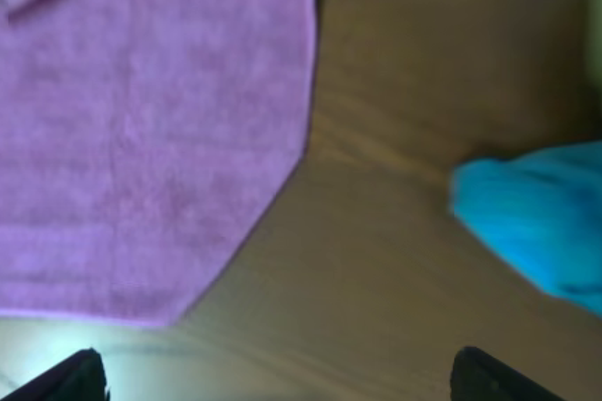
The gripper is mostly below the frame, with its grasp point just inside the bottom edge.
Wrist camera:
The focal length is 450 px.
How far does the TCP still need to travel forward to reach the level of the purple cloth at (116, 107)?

Around 11.3 inches to go.

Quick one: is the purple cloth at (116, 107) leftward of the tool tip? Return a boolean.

True

